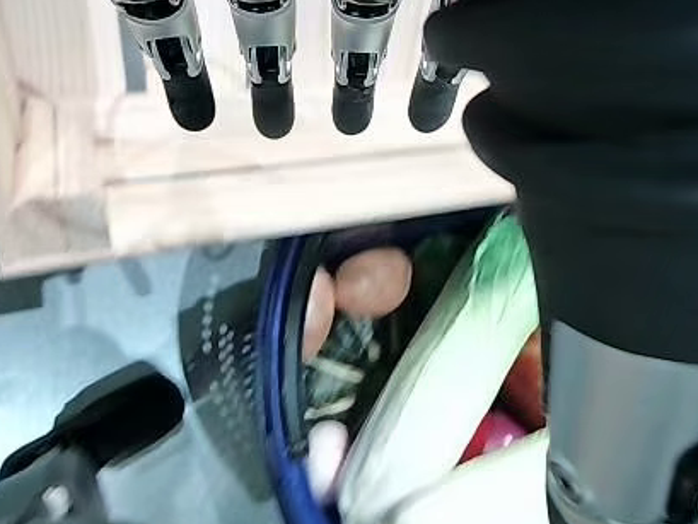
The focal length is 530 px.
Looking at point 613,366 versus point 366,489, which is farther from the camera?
point 366,489

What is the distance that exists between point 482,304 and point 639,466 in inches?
15.04

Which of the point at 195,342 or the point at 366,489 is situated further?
the point at 195,342

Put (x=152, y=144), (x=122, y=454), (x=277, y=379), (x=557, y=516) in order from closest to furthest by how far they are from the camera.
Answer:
1. (x=557, y=516)
2. (x=152, y=144)
3. (x=277, y=379)
4. (x=122, y=454)

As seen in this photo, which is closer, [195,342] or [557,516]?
[557,516]

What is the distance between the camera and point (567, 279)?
0.063m

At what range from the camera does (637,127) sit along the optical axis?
51mm

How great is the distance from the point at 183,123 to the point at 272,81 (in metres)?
0.033

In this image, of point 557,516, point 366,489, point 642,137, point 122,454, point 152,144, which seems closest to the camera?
point 642,137

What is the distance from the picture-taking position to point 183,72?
0.150m

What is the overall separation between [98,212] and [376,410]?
0.311 metres

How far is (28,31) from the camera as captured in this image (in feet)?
0.851

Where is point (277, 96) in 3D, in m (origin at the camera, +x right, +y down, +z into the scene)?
(-0.023, -0.053, 0.167)

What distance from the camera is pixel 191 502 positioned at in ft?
2.121

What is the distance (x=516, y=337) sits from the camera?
0.446m

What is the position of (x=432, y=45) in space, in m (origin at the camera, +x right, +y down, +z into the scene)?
(0.010, -0.027, 0.067)

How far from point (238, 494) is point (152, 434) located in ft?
0.474

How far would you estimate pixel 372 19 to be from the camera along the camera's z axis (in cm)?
13.6

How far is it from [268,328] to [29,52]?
0.206m

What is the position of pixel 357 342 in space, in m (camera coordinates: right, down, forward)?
(0.007, 0.079, 0.530)

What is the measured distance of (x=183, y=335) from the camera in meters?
0.655

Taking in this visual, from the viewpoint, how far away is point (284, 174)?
27.8 cm

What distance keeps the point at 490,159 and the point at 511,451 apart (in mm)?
410
